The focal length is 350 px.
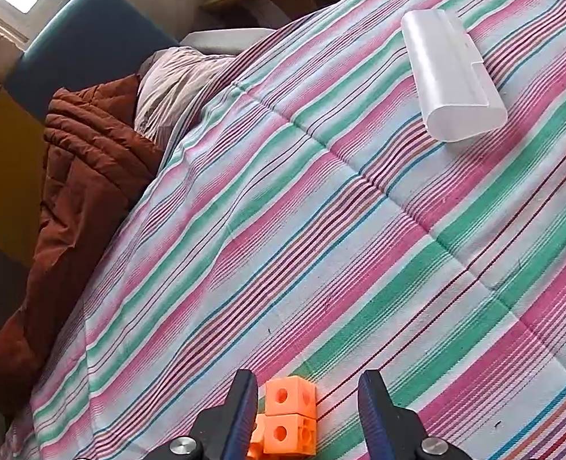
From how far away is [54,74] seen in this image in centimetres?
69.9

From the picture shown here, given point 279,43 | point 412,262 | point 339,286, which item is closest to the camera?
point 412,262

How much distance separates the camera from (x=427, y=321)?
0.156 m

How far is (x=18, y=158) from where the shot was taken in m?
0.732

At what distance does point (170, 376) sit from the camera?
0.241m

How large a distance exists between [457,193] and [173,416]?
0.797 feet

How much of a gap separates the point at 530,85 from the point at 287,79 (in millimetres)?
244

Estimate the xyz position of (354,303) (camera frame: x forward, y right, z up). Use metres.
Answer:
(0.186, 0.039, -0.040)

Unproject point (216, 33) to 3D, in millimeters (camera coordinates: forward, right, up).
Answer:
(687, -151, 442)

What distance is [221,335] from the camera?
9.21 inches

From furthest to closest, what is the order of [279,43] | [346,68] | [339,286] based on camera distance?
[279,43]
[346,68]
[339,286]

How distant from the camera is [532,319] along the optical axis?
125 mm

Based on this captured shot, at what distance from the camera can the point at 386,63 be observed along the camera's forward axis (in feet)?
0.911

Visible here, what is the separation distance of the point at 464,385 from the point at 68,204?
506 mm

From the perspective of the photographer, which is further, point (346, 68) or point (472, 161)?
point (346, 68)

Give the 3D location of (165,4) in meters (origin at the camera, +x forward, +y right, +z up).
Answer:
(0.940, -0.392, 0.761)

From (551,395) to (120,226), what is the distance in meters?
0.469

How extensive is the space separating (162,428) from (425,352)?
0.652 ft

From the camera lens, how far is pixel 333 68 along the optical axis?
1.055ft

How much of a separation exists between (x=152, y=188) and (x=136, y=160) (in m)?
0.064

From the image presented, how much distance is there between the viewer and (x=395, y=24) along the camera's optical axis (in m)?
0.305

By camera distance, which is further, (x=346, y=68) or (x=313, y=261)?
(x=346, y=68)

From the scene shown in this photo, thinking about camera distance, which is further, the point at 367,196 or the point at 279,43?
the point at 279,43
